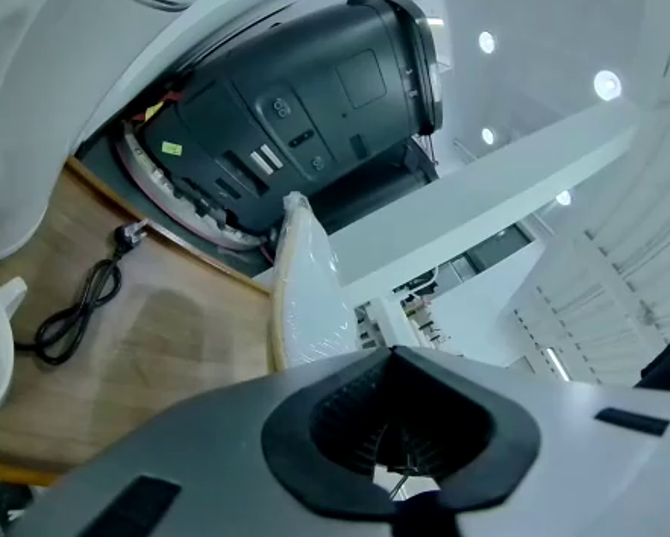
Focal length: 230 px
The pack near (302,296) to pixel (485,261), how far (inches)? ~232.5 inches
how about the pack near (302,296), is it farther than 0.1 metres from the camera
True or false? True.
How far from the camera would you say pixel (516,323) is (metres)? 3.726 metres.
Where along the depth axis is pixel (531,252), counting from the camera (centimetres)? Roughly 416.8 centimetres.
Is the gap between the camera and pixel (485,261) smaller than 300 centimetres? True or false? False.
